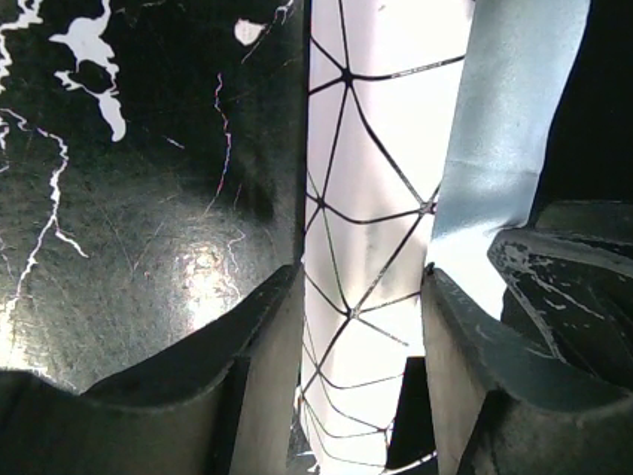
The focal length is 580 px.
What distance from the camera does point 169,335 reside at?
168 mm

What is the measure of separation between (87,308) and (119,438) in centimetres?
11.1

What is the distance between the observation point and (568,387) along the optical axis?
0.234 ft

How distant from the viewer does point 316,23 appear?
0.391 feet

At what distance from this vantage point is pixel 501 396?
0.068 meters

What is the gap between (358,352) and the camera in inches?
6.05

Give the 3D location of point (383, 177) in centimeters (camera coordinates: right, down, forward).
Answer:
(1.4, -1.3, 12.3)

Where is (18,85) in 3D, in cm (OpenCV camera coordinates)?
(-5.6, -2.9, 11.2)

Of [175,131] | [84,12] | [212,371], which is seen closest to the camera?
[212,371]

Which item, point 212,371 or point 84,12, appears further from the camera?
point 84,12

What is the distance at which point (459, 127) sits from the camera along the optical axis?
14.8 cm

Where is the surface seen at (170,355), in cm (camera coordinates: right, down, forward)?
(-2.2, 1.8, 9.1)

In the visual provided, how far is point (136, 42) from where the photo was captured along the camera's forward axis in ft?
0.376

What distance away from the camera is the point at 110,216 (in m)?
0.137

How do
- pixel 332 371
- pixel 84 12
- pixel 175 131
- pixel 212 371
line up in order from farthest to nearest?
pixel 332 371
pixel 175 131
pixel 84 12
pixel 212 371

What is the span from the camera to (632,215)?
0.487 ft

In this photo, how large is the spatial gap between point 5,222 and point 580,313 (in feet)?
0.440

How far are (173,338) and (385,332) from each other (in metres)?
0.061

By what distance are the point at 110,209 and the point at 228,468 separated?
0.081 meters

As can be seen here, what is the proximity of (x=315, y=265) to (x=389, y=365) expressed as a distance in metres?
0.036

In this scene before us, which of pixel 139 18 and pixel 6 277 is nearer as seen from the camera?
pixel 139 18

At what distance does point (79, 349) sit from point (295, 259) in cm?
6.1

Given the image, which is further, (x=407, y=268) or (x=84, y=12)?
(x=407, y=268)
